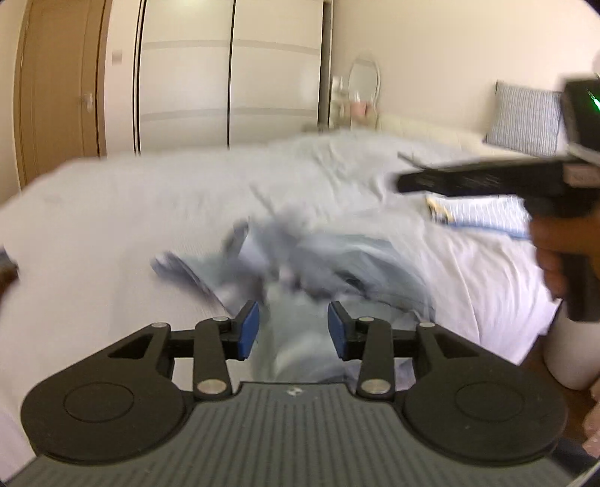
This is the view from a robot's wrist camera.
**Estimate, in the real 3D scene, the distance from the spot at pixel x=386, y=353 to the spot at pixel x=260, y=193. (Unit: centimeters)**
The distance is about 60.5cm.

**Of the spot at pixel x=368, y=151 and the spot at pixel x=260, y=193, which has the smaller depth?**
Should be the spot at pixel x=260, y=193.

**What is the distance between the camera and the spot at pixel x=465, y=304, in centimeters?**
About 26.3cm from the camera.

